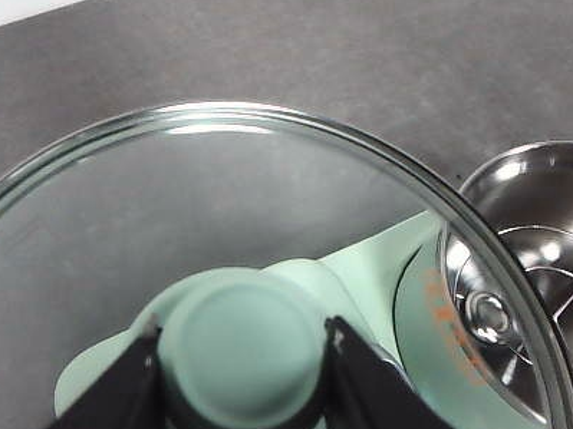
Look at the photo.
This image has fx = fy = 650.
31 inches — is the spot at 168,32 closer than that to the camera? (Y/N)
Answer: Y
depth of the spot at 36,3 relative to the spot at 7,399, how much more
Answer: 5.3 inches
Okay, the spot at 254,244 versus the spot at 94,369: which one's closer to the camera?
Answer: the spot at 94,369
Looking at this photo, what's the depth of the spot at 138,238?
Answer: 19.2 inches
